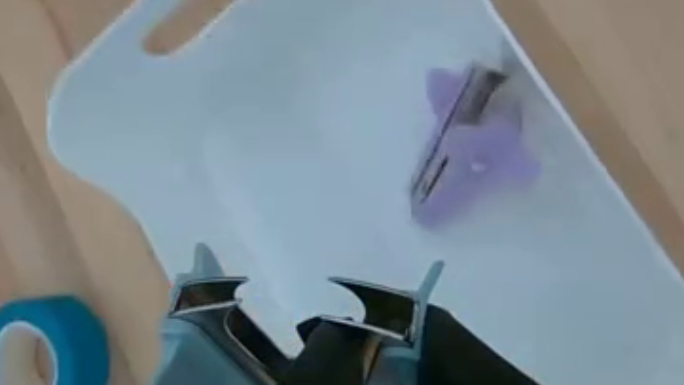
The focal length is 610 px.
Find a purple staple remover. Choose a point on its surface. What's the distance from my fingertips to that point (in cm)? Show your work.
Where the fingertips would meet: pixel (382, 335), depth ≈ 10.9 cm
Purple staple remover: pixel (478, 158), depth ≈ 21.8 cm
Forward = object depth - fingertip depth = 21.8 - 10.9 = 10.9 cm
Right of the fingertips ≈ 4.5 cm
Down from the fingertips ≈ -4.5 cm
Straight-line distance = √(forward² + right² + down²) = √(10.9² + 4.5² + (-4.5)²) = 12.6 cm
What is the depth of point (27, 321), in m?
0.29
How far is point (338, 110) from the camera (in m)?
0.25
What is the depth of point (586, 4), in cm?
21.5
